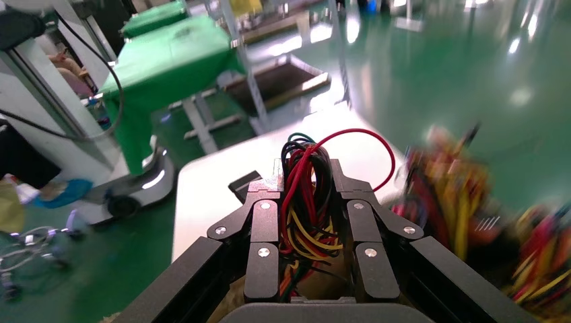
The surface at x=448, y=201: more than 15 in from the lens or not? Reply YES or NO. NO.
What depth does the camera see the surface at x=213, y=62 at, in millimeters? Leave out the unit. 1227
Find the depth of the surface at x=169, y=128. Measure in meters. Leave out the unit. 2.86
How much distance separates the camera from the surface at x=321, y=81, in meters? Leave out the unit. 1.72
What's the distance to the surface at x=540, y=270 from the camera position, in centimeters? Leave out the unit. 19
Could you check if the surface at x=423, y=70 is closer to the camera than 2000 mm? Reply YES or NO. NO.
